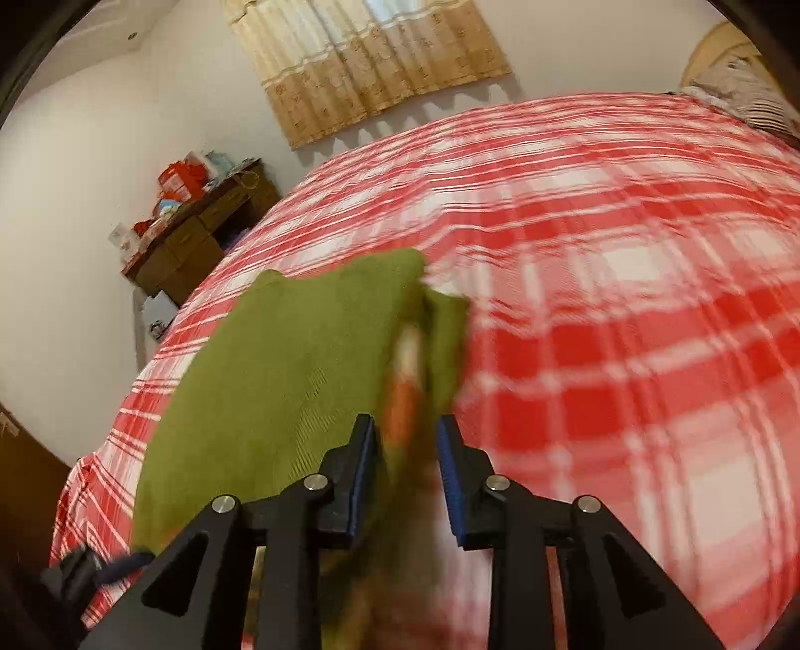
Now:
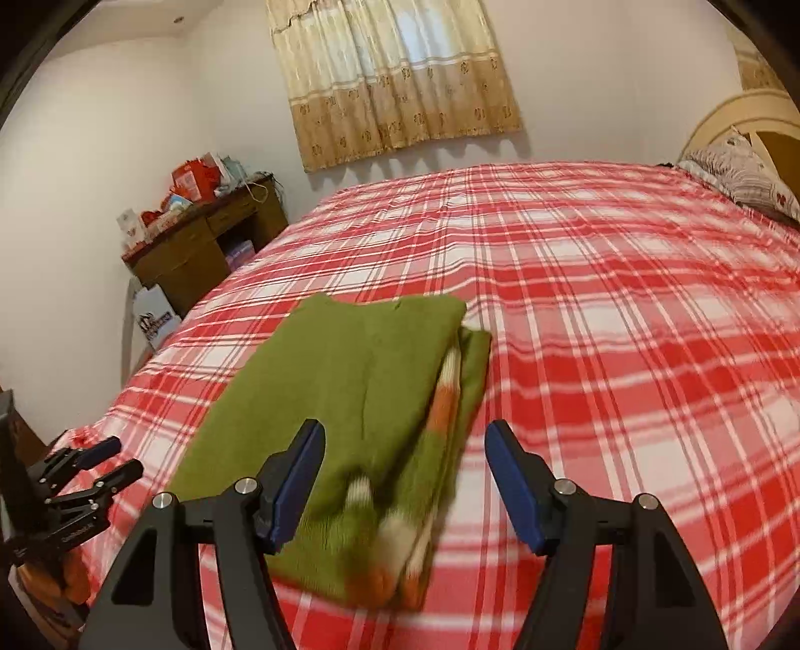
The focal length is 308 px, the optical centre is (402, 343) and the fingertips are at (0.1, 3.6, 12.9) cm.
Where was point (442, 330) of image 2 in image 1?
[394, 292]
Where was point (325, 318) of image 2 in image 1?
[270, 298]
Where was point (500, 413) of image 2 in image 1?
[484, 417]
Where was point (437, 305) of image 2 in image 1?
[390, 260]
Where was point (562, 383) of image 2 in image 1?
[579, 366]
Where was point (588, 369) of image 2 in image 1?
[619, 339]
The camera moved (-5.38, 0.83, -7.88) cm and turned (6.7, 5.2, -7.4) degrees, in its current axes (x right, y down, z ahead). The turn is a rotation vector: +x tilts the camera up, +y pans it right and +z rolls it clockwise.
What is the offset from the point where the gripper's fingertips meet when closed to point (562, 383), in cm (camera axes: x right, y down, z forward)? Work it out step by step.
Same point in image 1: (579, 366)
Lens distortion: significant, but it mostly cancels in the depth
Without the rotation = (579, 366) rotated by (-6.7, -5.2, 7.4) degrees = (540, 421)
Disparity in y = 421 - 383 = 38 px
Pixels from centre = 421 - 343 = 78 px
Depth = (focal length × move down - pixels from centre × move ahead) / disparity = (308 × 0.83 - 78 × (-7.88)) / 38 = (255.64 - (-614.64)) / 38 = 870.28 / 38 = 22.9 cm
Right of the camera ≈ 13.3 cm
Down from the camera ≈ 3.3 cm
From the fingertips = (right, down, depth) - fingertips = (13.3, 3.3, 22.9) - (0.1, 3.6, 12.9) = (13.2, -0.3, 10.0) cm
If I closed now, would that point be between the fingertips? no
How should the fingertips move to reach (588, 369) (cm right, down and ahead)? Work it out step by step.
Same point in image 1: (619, 339)
Lens distortion: significant, but it mostly cancels in the depth
Without the rotation = (619, 339) rotated by (-6.7, -5.2, 7.4) degrees = (578, 399)
Disparity in y = 399 - 369 = 30 px
Pixels from centre = 399 - 343 = 56 px
Depth = (focal length × move down - pixels from centre × move ahead) / disparity = (308 × 0.83 - 56 × (-7.88)) / 30 = (255.64 - (-441.28)) / 30 = 696.92 / 30 = 23.2 cm
Right of the camera ≈ 16.2 cm
Down from the camera ≈ 2.3 cm
From the fingertips = (right, down, depth) - fingertips = (16.2, 2.3, 23.2) - (0.1, 3.6, 12.9) = (16.1, -1.3, 10.3) cm
If I closed now, would that point be between the fingertips? no
